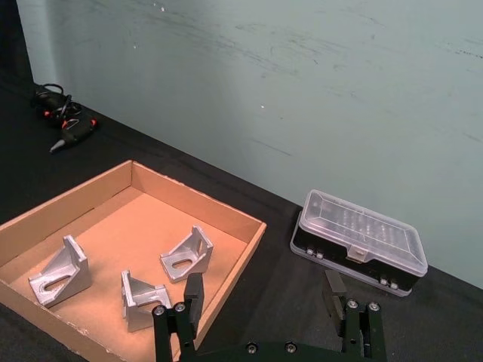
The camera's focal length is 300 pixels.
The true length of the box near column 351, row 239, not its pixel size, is 15.5 centimeters.
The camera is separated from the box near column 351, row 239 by 35.3 centimeters.
